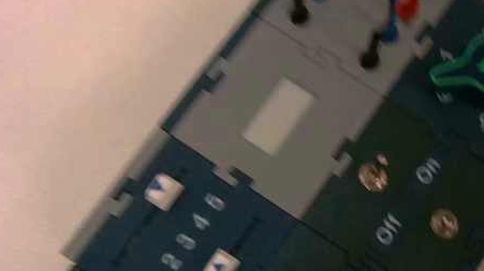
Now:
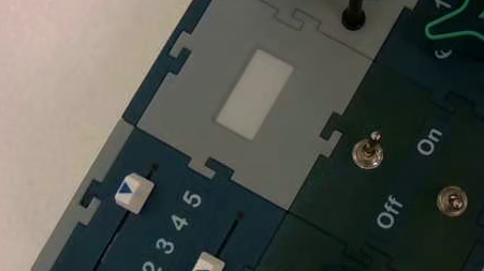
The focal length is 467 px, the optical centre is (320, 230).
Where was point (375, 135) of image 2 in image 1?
[383, 161]
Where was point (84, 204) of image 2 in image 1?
[115, 197]
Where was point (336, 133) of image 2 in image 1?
[346, 155]
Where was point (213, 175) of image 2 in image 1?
[234, 182]
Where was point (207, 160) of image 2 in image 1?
[231, 168]
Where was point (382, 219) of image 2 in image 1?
[381, 234]
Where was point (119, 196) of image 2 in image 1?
[150, 193]
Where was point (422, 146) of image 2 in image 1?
[421, 174]
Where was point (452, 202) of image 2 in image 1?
[444, 225]
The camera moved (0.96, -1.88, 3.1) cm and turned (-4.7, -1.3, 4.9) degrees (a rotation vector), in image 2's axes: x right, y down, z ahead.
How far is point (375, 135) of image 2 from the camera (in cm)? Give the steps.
Match in image 1: (383, 161)
Lens distortion: small
With the camera's turn undone = (383, 161) rotated by (4.7, 1.3, -4.9) degrees = (387, 115)
Disparity in y = 115 - 135 = -20 px
Pixels from centre = 115 - 230 = -115 px
Depth = (focal length · move down - pixels from centre · move ahead) / disparity = (467 · (-1.88) - (-115) · 3.1) / (-20) = (-877.96 - (-356.5)) / (-20) = -521.46 / (-20) = 26.1 cm
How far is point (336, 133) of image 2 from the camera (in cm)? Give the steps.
Match in image 1: (346, 155)
Lens distortion: small
With the camera's turn undone = (346, 155) rotated by (4.7, 1.3, -4.9) degrees = (349, 113)
Disparity in y = 113 - 133 = -20 px
Pixels from centre = 113 - 230 = -117 px
Depth = (focal length · move down - pixels from centre · move ahead) / disparity = (467 · (-1.88) - (-117) · 3.1) / (-20) = (-877.96 - (-362.7)) / (-20) = -515.26 / (-20) = 25.8 cm
